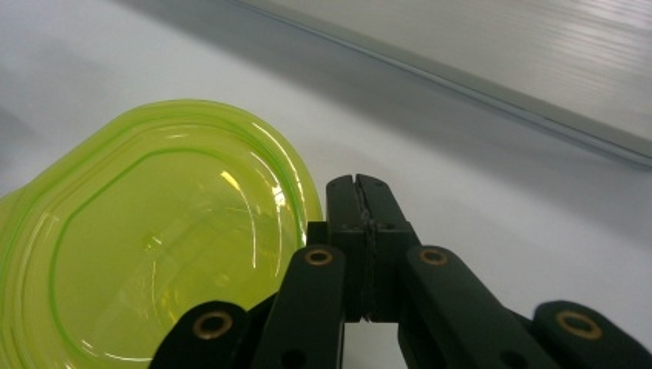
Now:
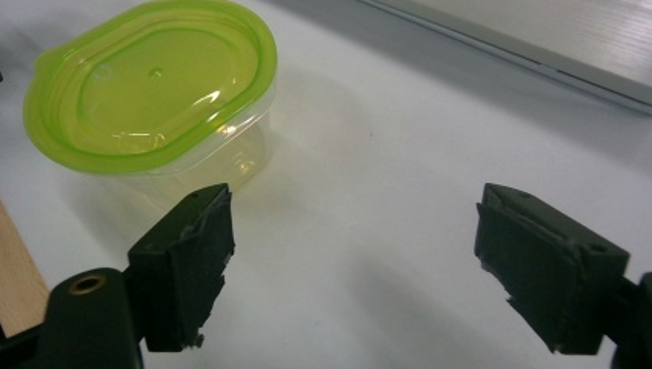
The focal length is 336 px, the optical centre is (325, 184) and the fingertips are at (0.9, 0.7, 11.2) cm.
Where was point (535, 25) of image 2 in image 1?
[516, 61]
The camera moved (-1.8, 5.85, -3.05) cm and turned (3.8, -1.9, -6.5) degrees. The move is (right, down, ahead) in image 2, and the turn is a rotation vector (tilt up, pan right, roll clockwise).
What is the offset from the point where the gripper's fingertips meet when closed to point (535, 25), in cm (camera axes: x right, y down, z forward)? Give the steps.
Match in image 1: (516, 61)
Lens distortion: small
With the camera's turn undone = (516, 61) rotated by (-3.8, 1.9, 6.5) degrees = (539, 106)
Disparity in y = 106 − 25 = 81 px
Pixels from centre = 106 − 184 = -78 px
Depth = (focal length × move down − pixels from centre × move ahead) ÷ disparity = (336 × 5.85 − (-78) × (-3.05)) ÷ 81 = (1965.6 − 237.9) ÷ 81 = 1727.7 ÷ 81 = 21.3 cm
Right of the camera ≈ 13.5 cm
Down from the camera ≈ -10.3 cm
From the fingertips = (right, down, depth) − fingertips = (13.5, -10.3, 21.3) − (0.9, 0.7, 11.2) = (12.6, -11.0, 10.1) cm
Is that point where the fingertips would close? no
